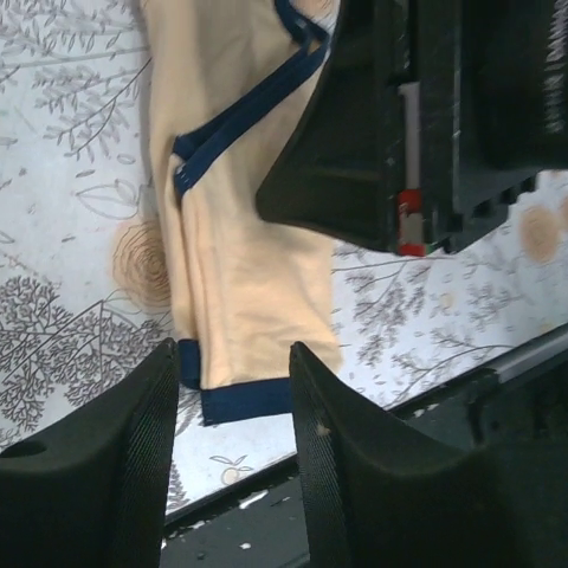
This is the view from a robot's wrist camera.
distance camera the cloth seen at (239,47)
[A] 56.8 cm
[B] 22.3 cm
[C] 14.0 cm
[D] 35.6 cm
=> [B] 22.3 cm
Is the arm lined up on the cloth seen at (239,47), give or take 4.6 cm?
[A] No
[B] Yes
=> [B] Yes
